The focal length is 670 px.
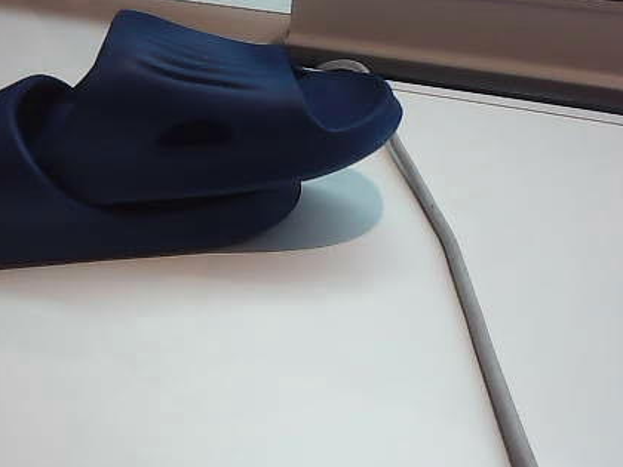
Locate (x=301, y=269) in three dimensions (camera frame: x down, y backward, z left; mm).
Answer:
(19, -352, 5)

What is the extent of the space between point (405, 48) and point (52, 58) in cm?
32.5

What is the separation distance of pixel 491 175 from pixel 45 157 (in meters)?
0.269

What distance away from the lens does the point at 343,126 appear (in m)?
0.326

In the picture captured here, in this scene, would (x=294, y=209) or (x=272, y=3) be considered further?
(x=272, y=3)

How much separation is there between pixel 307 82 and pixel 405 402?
7.36 inches

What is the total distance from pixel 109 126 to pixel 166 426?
0.464ft

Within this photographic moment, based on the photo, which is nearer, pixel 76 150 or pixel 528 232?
pixel 76 150

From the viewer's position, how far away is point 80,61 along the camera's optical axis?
613 mm

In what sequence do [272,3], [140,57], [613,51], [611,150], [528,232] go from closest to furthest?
[140,57]
[528,232]
[611,150]
[613,51]
[272,3]

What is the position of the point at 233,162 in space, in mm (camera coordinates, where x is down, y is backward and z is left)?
(-34, -324, 37)

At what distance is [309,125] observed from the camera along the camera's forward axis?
0.319 metres

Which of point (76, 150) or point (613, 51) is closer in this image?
point (76, 150)

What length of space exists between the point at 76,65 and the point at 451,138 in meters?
0.339

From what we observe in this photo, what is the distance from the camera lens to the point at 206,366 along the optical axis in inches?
11.35

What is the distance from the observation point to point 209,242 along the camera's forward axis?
1.187ft

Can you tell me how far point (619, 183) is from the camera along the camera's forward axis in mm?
433

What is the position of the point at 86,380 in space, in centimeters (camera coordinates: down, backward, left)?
(6.3, -27.9, 9.6)

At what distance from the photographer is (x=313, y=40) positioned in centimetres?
66.7

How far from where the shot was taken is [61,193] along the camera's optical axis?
0.326 m

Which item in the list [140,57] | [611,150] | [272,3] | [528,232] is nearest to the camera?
[140,57]

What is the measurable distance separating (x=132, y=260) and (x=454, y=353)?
172 millimetres

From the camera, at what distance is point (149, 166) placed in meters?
0.323
